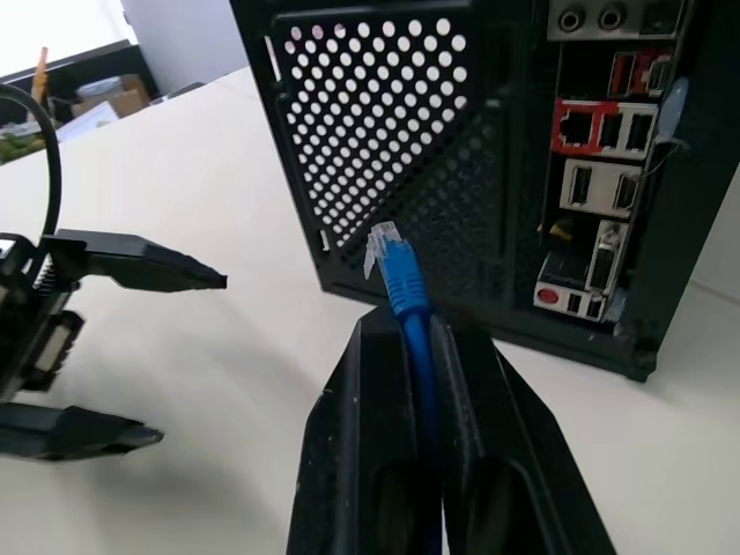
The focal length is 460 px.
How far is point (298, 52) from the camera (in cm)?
18.4
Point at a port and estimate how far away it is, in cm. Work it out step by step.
Location: (582, 174)
Endpoints: (578, 205), (583, 167)
Apparent size = √((583 - 578)² + (205 - 167)²) = 38 px
Physical size ≈ 1.5 cm
Depth = focal length × physical size / apparent size = 460 × 1.5 / 38 = 18.2 cm
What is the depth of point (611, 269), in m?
0.186
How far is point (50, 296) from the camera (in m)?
0.206
